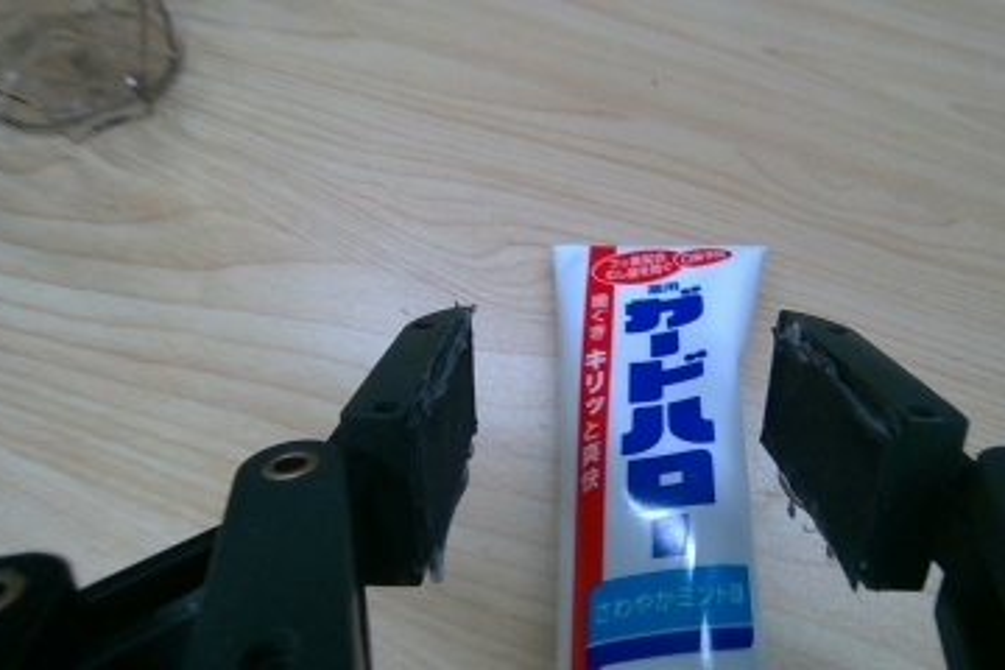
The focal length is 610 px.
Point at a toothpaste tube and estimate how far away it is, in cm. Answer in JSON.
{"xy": [657, 300], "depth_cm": 15.9}
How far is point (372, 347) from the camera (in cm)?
17.3
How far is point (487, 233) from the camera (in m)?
0.20
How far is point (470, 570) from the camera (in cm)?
14.5
